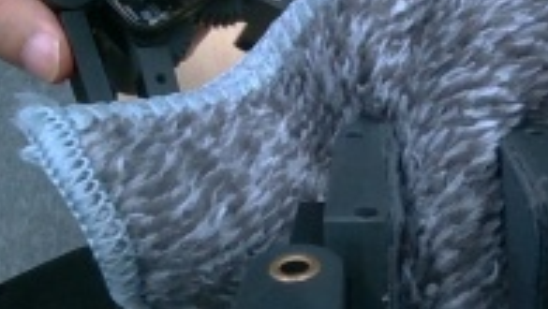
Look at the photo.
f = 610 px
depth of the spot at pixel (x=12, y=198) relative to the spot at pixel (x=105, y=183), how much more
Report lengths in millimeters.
approximately 1029 mm
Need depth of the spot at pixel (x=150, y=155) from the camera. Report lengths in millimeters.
approximately 104 mm
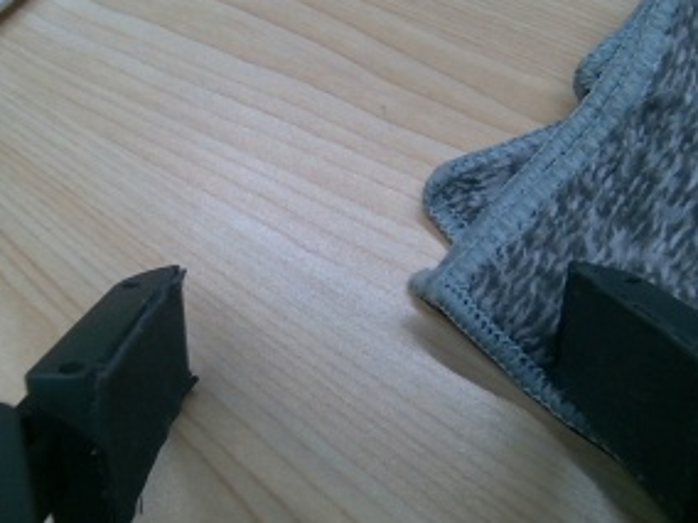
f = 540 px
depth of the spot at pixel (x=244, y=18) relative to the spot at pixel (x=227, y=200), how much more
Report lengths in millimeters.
approximately 35 mm
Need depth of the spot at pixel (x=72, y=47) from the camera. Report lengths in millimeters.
approximately 150 mm
